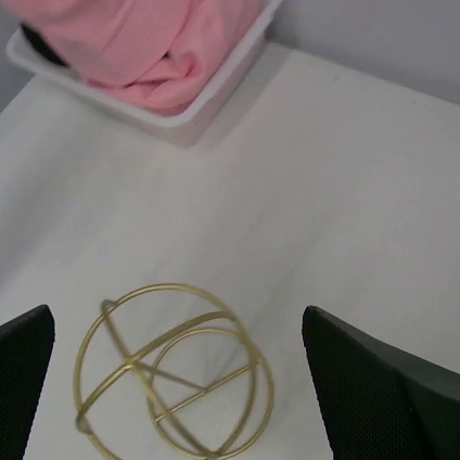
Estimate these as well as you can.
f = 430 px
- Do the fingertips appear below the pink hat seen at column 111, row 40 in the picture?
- Yes.
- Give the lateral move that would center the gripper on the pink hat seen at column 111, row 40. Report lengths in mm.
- For the pink hat seen at column 111, row 40: 83 mm to the left.
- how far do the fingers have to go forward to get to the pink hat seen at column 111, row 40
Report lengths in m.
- That'd be 0.432 m.
